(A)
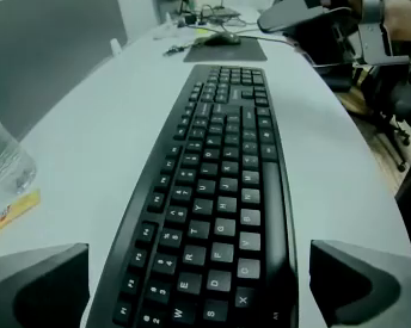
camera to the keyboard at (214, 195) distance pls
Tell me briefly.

Close to 15.3 cm.

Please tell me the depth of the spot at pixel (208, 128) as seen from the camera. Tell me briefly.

Its depth is about 20.8 cm.

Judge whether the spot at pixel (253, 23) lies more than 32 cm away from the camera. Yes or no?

Yes.

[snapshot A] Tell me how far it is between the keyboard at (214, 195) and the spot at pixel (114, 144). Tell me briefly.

Somewhere around 16.5 cm.

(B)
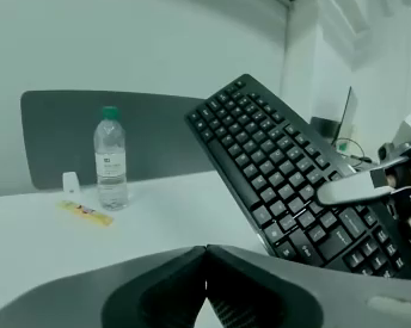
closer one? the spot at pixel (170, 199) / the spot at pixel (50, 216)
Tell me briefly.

the spot at pixel (50, 216)

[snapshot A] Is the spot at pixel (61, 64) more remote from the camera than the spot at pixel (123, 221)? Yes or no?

Yes.

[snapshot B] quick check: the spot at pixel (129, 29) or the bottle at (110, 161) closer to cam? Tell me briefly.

Looks like the bottle at (110, 161).

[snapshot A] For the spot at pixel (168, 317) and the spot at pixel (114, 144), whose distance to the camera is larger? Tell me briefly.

The spot at pixel (114, 144), it's more distant.

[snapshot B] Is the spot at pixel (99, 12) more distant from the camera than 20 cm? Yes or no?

Yes.

